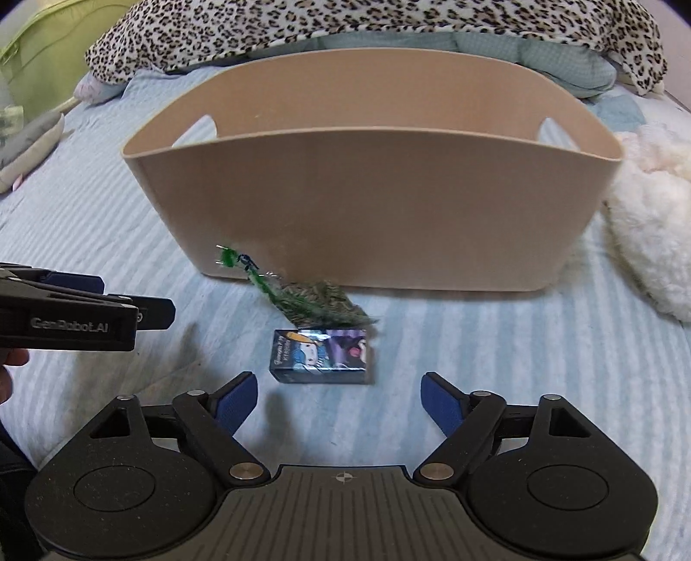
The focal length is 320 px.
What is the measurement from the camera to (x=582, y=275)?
0.665 ft

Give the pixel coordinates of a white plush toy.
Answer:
[651,241]

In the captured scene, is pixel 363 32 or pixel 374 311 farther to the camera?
pixel 363 32

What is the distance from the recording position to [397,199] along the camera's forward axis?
137 millimetres

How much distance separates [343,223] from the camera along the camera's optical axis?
15.3cm

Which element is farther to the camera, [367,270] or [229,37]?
[229,37]

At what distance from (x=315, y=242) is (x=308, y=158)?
0.05 metres

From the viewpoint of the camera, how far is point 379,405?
16.8 centimetres

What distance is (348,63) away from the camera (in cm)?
23.8

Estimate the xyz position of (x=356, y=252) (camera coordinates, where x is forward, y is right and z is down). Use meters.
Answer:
(0.171, 0.007, -0.027)

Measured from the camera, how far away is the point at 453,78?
233 mm

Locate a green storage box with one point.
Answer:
[39,56]

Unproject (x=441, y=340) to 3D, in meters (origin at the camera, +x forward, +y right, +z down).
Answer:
(0.188, 0.059, 0.022)

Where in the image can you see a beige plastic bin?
(371, 215)

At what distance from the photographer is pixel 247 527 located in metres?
0.04

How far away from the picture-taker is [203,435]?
69 mm

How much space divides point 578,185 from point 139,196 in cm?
39.2

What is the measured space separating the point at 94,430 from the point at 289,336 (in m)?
0.11

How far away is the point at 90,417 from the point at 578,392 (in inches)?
12.79

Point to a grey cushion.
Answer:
[26,143]

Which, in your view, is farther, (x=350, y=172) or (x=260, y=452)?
(x=260, y=452)

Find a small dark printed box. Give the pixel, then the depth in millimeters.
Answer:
[321, 355], 160 millimeters

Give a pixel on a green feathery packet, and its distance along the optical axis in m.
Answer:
(315, 304), 0.165 m
